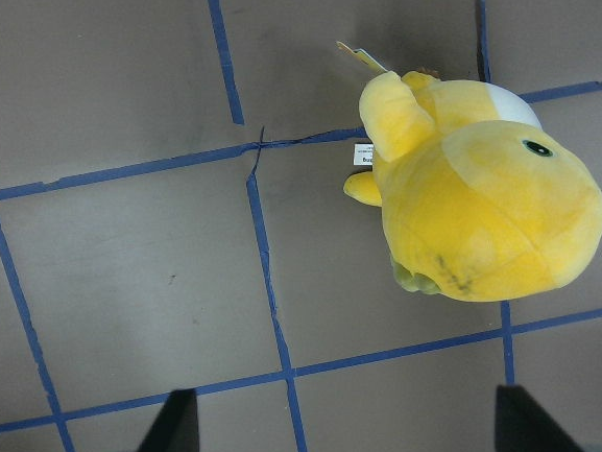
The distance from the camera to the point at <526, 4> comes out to 442 millimetres.
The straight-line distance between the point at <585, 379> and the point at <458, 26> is 398 millimetres.
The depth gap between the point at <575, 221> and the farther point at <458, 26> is 192 millimetres.
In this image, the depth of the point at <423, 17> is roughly 438 millimetres.
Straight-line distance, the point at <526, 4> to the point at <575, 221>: 285 millimetres.
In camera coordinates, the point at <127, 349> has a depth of 490 millimetres.
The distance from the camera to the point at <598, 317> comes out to 513 millimetres.
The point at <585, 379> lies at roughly 527 millimetres from the camera.
